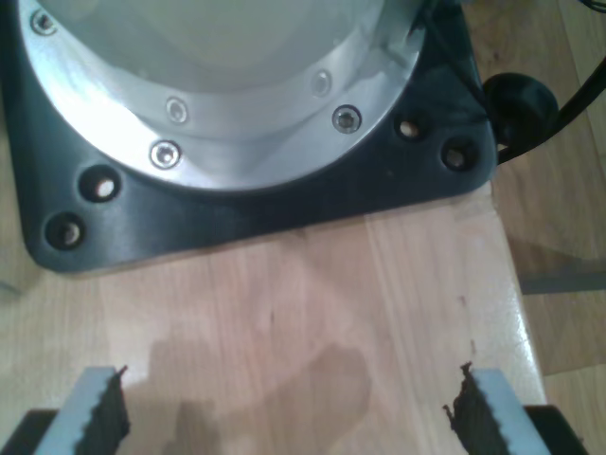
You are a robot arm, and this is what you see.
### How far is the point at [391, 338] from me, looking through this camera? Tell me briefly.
178mm from the camera.

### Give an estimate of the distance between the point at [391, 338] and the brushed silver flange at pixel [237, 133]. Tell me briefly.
Looks like 78mm.

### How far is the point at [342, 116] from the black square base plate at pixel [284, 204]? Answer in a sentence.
It's about 32mm.

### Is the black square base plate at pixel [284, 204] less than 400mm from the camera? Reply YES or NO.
YES

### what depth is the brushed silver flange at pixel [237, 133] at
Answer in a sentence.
The brushed silver flange at pixel [237, 133] sits about 165mm away.

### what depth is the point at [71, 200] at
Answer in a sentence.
I'd estimate 176mm.

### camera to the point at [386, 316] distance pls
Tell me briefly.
Roughly 179mm from the viewpoint.

